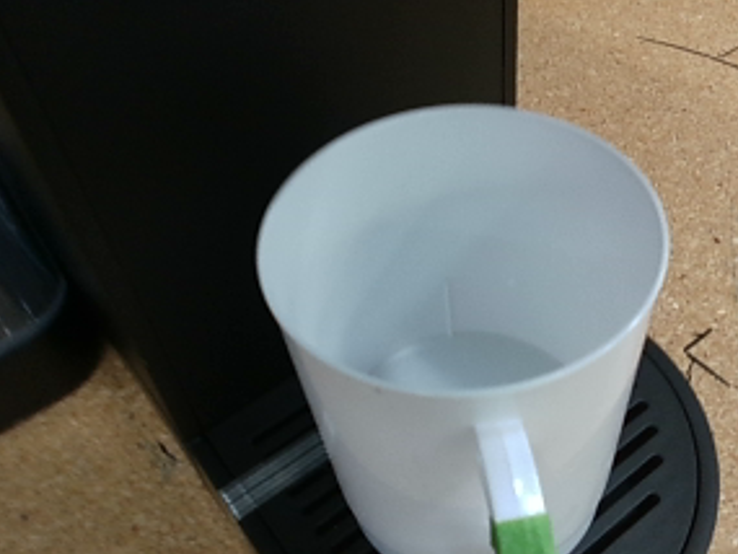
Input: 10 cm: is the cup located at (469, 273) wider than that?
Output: no
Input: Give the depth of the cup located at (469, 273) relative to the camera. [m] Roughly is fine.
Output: roughly 0.20 m
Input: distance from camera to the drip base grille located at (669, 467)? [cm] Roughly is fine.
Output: roughly 20 cm
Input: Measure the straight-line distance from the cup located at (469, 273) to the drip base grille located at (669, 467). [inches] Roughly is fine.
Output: roughly 3 in
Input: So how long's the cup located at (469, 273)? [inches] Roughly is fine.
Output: roughly 4 in
